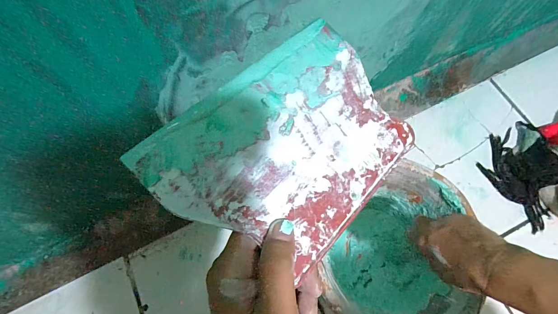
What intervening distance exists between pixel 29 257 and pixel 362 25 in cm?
72.5

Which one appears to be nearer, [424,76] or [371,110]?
[371,110]

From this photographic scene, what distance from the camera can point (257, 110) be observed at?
0.22 m

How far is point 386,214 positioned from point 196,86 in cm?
42.1

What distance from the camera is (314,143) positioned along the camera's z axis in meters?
0.23

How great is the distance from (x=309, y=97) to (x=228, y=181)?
0.10 meters

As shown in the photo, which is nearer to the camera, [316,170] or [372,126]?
[316,170]

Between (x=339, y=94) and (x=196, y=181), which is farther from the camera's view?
(x=339, y=94)

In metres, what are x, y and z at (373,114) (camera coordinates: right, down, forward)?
(0.083, -0.037, 0.257)

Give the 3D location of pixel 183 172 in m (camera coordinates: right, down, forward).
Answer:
(-0.064, 0.010, 0.195)

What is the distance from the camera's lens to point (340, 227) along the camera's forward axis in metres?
0.22

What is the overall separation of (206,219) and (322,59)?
16.9cm

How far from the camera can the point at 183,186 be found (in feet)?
0.63

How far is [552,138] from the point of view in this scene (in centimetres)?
62.9

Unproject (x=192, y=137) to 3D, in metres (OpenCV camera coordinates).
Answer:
(-0.061, -0.014, 0.204)

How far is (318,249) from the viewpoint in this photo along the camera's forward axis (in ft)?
0.69

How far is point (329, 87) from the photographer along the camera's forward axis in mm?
253

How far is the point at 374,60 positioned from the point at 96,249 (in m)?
0.67

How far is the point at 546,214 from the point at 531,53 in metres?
0.42

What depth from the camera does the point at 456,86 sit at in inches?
27.43

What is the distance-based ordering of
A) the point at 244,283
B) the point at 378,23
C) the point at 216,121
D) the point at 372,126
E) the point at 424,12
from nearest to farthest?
the point at 244,283, the point at 216,121, the point at 372,126, the point at 378,23, the point at 424,12

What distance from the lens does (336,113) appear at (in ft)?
0.81

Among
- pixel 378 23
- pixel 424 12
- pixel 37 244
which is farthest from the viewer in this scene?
pixel 37 244
